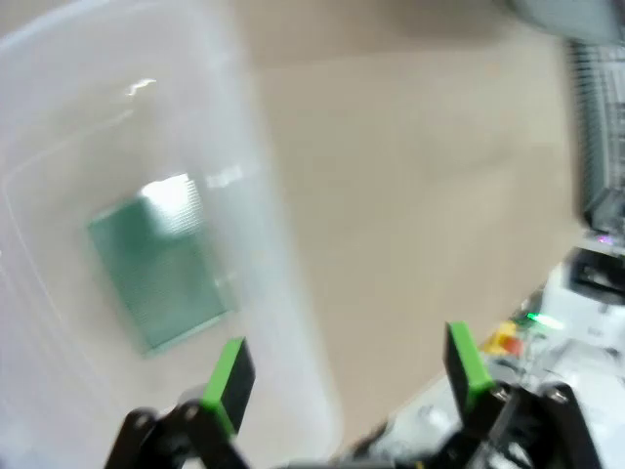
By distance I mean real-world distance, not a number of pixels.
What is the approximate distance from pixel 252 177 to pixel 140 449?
225 millimetres

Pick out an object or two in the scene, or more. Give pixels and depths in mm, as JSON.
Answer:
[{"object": "box", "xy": [265, 195], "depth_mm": 285}]

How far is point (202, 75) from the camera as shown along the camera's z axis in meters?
0.240

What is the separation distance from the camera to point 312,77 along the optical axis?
0.916ft

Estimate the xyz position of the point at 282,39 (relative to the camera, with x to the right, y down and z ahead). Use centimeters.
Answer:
(-2.5, -16.5, 26.0)

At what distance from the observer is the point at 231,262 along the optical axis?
0.283m

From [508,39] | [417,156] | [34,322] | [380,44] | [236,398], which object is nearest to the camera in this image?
[236,398]

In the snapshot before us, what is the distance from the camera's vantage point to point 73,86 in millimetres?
196

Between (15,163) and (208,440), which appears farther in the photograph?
(15,163)

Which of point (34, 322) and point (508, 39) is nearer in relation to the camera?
point (34, 322)

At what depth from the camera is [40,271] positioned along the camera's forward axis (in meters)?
0.210

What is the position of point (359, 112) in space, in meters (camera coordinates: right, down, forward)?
(0.042, -0.116, 0.307)

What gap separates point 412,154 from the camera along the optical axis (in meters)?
0.346

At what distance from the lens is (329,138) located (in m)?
0.300

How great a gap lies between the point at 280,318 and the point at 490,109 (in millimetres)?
354

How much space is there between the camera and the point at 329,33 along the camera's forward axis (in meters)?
0.276

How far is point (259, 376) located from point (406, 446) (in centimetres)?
56.1

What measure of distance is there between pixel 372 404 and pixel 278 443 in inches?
4.95
